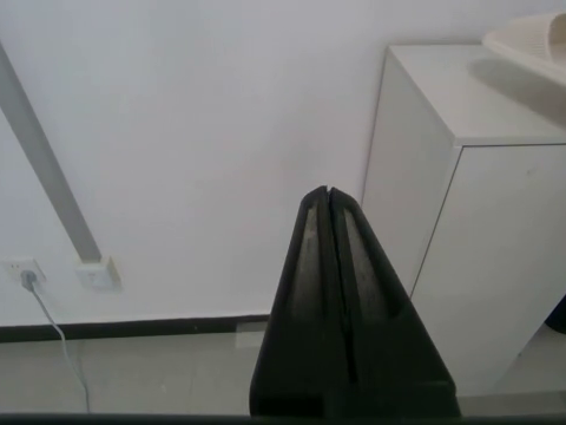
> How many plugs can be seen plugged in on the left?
Just one
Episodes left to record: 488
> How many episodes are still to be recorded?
There are 488 episodes left to record.
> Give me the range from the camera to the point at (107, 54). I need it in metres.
0.610m
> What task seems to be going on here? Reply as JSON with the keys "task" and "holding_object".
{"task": "unclear; the gripper is pointed toward a wall in a room", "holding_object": false}
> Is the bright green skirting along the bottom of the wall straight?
It's straight, but black, not green
